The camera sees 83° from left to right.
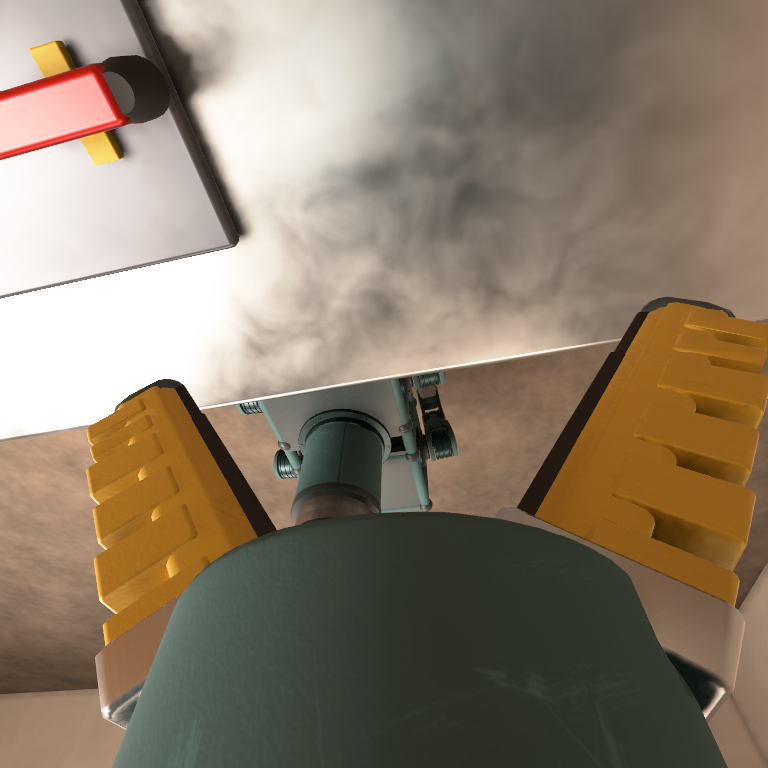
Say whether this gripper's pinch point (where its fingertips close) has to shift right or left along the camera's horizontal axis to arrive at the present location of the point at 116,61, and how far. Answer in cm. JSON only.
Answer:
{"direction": "left", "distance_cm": 12.3}

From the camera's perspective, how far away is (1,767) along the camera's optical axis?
3184 millimetres

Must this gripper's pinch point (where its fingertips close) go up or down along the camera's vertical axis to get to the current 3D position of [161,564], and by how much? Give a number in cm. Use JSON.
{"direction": "down", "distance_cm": 2.8}

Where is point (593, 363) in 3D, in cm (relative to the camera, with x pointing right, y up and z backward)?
(67.1, 6.6, -139.5)

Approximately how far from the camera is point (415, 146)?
253 millimetres

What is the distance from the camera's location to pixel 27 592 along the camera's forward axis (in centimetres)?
246.6

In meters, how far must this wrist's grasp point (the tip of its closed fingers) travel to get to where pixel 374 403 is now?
0.742

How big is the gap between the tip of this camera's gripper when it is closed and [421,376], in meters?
0.778

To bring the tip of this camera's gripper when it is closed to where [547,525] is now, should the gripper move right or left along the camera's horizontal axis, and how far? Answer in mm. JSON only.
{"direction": "right", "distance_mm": 16}

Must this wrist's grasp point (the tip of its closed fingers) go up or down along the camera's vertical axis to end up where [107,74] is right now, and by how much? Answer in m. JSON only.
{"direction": "up", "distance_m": 0.135}

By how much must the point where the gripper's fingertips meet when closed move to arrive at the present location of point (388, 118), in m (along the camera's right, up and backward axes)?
(-0.003, 0.150, -0.126)

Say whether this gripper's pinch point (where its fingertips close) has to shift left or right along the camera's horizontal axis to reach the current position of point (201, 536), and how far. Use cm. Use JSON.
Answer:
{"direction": "left", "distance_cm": 3.5}

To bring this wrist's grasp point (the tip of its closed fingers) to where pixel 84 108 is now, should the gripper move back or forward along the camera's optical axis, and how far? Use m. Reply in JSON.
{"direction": "forward", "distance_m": 0.077}

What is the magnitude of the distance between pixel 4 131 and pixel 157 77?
0.074 metres

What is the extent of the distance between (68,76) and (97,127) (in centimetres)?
2.0

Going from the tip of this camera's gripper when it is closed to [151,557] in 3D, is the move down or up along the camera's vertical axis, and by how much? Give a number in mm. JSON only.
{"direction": "down", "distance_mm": 26}

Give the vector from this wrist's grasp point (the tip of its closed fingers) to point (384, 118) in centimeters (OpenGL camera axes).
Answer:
(-0.5, 15.0, -12.7)

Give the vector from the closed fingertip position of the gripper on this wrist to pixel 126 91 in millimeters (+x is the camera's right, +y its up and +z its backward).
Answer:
(-119, 130, -74)

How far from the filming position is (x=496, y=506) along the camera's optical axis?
73.83 inches
